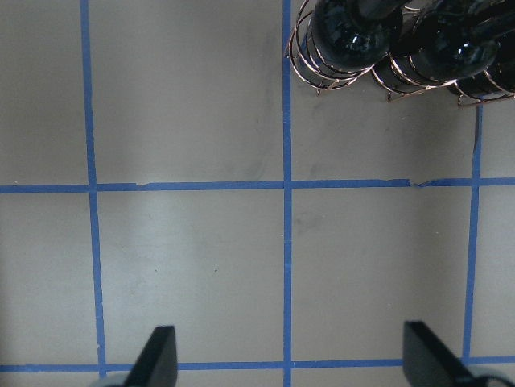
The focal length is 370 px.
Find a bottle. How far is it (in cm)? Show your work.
Position in the image: (449, 44)
Edge pixels: (410, 20), (480, 72)
Span in pixels = √((480 − 410)² + (72 − 20)²) = 87 px
Actual span ≈ 7.4 cm
Distance from the camera = focal length × actual span ÷ span in pixels = 370 × 7.4 ÷ 87 = 31.5 cm
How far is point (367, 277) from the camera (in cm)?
48.0
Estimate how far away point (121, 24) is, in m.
0.445
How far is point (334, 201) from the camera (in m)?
0.470
